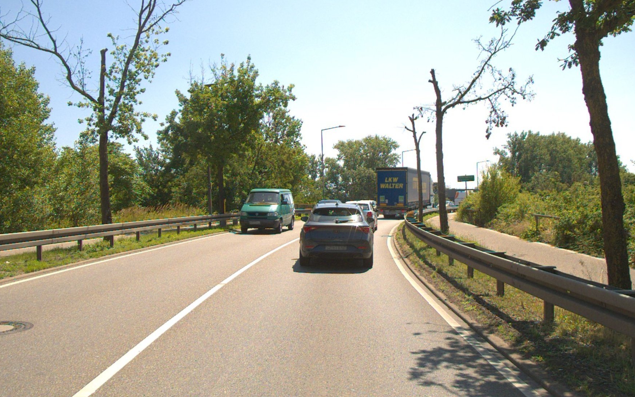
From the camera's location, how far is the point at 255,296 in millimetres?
9340

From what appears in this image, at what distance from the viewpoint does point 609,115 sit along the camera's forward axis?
6.74m

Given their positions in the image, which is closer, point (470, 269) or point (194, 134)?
point (470, 269)

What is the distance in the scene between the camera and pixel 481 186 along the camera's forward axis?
28.3 meters

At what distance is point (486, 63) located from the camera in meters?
17.1

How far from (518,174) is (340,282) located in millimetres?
19502

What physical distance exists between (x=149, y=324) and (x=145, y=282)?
3669mm

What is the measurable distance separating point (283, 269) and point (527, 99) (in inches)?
359

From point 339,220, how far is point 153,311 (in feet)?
18.1

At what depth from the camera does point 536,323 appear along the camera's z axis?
6.67m

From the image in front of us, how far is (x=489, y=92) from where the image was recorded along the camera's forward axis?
1712cm

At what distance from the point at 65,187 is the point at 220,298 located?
63.1 feet

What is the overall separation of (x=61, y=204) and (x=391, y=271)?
1820 cm

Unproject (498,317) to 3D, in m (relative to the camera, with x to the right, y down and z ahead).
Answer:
(2.23, 1.39, 7.20)

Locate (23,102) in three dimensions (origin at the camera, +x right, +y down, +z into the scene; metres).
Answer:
(-10.69, -3.32, 21.19)

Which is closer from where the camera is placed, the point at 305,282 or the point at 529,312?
the point at 529,312

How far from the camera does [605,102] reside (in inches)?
266

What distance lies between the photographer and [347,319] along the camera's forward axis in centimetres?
760

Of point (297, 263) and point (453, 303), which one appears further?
point (297, 263)

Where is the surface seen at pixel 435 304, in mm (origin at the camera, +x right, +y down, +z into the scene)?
(1773, 1527, 8830)

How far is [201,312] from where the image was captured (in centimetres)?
804

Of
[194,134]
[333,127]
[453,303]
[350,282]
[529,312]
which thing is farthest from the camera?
[333,127]

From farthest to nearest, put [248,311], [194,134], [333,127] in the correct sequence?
[333,127] → [194,134] → [248,311]
